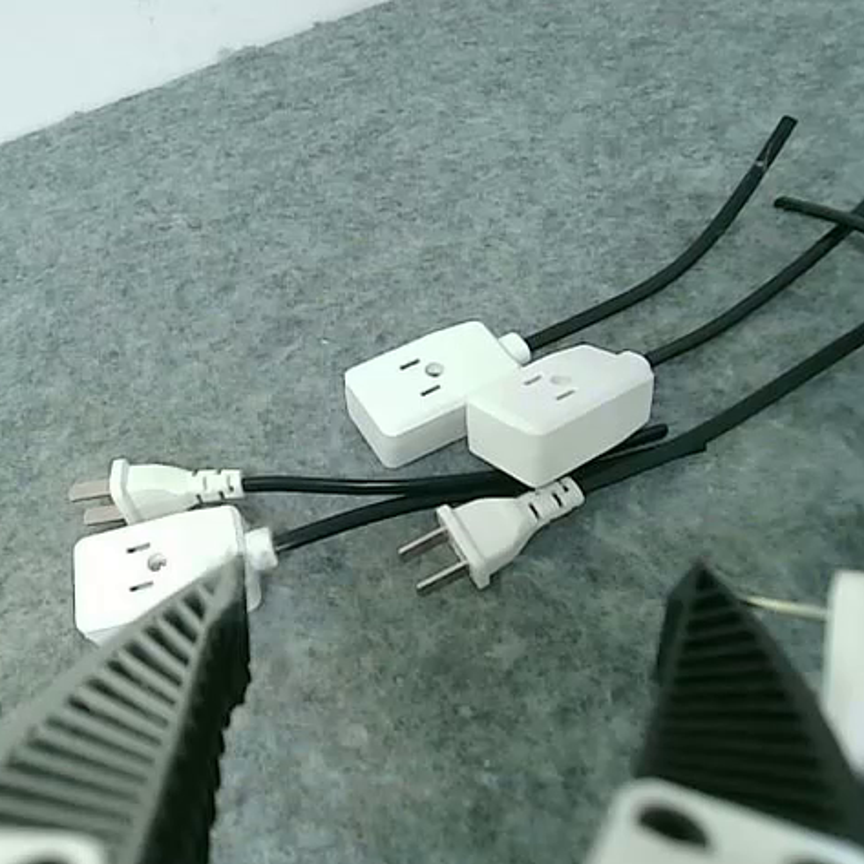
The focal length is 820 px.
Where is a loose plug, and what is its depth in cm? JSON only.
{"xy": [484, 534], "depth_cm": 22.1}
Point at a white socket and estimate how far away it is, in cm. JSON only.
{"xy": [159, 572], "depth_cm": 22.4}
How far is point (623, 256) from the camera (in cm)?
28.0
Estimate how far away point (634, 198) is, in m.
0.293
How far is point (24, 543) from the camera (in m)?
0.259
